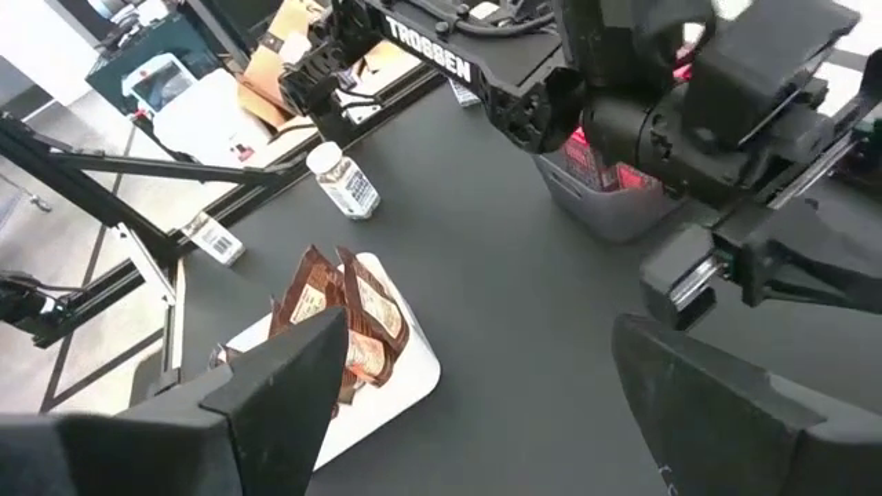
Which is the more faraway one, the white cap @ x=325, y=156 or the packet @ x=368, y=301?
white cap
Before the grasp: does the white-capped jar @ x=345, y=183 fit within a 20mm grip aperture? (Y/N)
N
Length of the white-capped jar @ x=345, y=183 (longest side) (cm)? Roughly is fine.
11
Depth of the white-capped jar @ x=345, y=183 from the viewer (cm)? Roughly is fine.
57
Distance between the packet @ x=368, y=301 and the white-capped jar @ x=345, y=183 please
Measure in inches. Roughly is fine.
9
